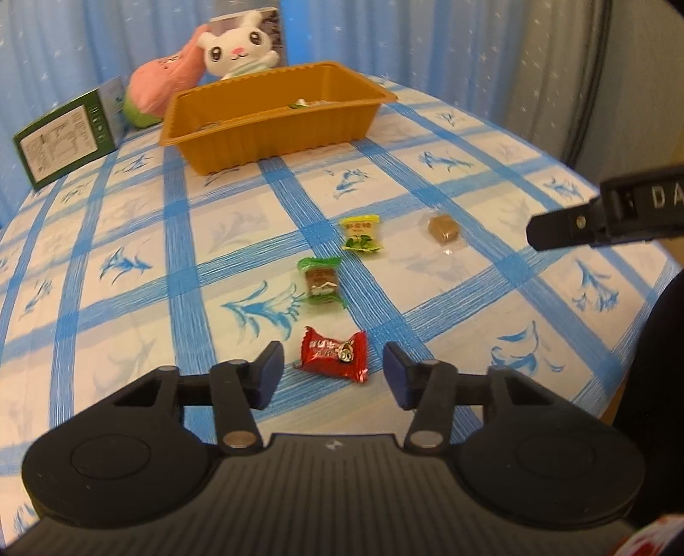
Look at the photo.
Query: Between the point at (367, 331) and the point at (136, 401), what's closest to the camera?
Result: the point at (136, 401)
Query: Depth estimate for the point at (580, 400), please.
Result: about 14.1 centimetres
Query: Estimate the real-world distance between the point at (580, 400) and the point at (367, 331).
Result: about 14.9 centimetres
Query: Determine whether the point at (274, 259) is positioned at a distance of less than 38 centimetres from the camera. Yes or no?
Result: yes
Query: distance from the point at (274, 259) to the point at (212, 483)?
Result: about 20.3 centimetres
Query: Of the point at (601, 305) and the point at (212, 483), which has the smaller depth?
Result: the point at (212, 483)
